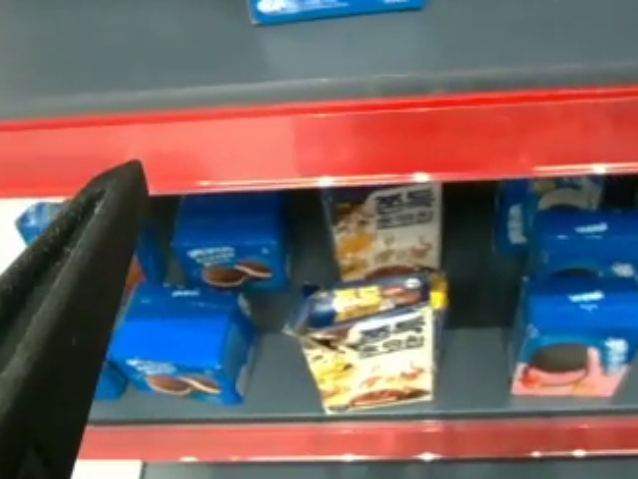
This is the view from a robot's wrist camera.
Input: I want to know how far the surface at (99, 46) is from the surface at (397, 67). [millimetres] Just the number.
Output: 155
Input: So how far away from us is the surface at (421, 226) in this picture? [millimetres] Just the number.
Output: 635
Input: How far away does the surface at (99, 46) sit from the point where this was shot? [millimetres] Just the number.
Output: 330
Input: What's the camera depth reading for the surface at (597, 258)? [millimetres] Just the number.
Output: 552
Input: Tell me the distance from the viewpoint to the surface at (277, 171). [millimetres] Just the number.
Output: 306
